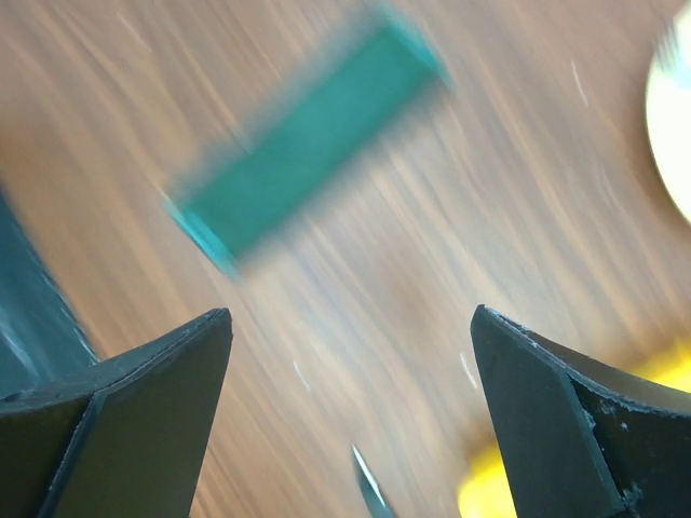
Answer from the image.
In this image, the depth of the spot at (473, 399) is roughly 13.7 inches.
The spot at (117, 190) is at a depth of 15.4 inches.
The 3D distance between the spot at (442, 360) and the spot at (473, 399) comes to 1.6 inches.
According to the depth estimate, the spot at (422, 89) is 13.4 inches from the camera.
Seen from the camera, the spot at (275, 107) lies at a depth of 14.5 inches.
